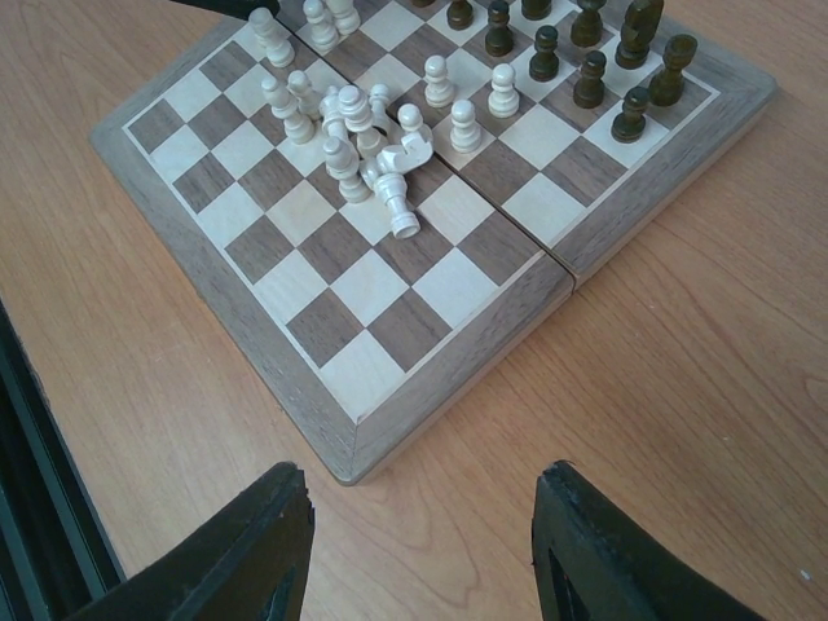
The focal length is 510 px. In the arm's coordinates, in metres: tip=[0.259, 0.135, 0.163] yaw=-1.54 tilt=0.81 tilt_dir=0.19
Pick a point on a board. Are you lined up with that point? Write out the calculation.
Board: pixel (366, 329)
Where the gripper would land if it went straight down: (475, 493)
Error right in the image ≈ -0.049 m
Error up in the image ≈ 0.075 m
Image right, in the arm's axes = (cos(yaw), sin(yaw)) = (cos(-1.54), sin(-1.54)) = (0.031, -1.000)
Image up, in the arm's axes = (-sin(yaw), cos(yaw)) = (1.000, 0.031)
Move = error right × image right + error up × image up = -0.049 × (0.031, -1.000) + 0.075 × (1.000, 0.031) = (0.073, 0.051) m
Goal = tip + move = (0.259, 0.135) + (0.073, 0.051) = (0.332, 0.186) m
Distance to move = √(0.073² + 0.051²) = 0.089 m
Lined up (within 0.02 m)? 0.089 ≥ 0.02, so no
